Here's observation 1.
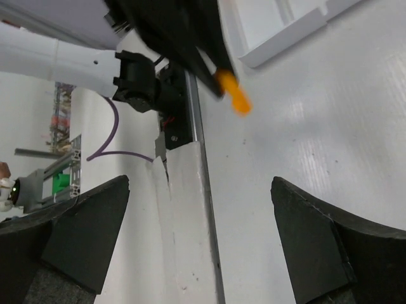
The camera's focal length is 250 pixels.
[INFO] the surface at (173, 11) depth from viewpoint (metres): 0.148
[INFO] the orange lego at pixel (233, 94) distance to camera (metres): 0.182
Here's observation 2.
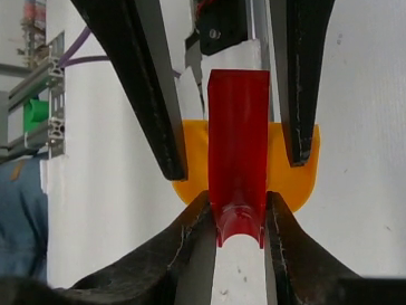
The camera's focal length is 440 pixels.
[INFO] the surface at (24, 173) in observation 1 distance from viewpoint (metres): 1.736
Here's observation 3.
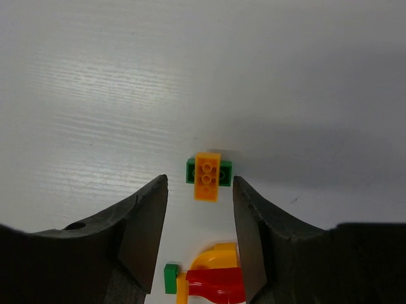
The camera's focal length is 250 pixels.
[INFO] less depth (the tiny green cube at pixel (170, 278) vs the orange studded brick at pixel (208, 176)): orange studded brick
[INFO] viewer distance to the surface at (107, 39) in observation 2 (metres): 0.099
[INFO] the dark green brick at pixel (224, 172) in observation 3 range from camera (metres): 0.175
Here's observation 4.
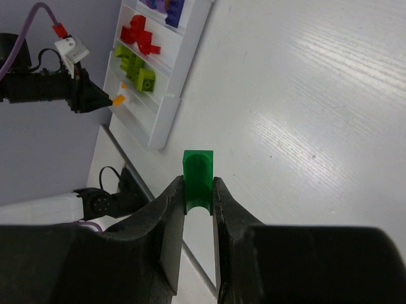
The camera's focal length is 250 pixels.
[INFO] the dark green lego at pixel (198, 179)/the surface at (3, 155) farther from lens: surface at (3, 155)
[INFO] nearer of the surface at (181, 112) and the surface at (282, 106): surface at (282, 106)
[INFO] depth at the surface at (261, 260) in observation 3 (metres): 0.067
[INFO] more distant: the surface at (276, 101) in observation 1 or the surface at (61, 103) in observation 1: surface at (61, 103) in observation 1
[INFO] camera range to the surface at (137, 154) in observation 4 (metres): 0.652
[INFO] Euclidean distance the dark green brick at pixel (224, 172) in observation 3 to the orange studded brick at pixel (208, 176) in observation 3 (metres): 0.014
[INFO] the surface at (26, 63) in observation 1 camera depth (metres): 0.341
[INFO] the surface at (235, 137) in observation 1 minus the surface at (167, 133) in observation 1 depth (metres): -0.102
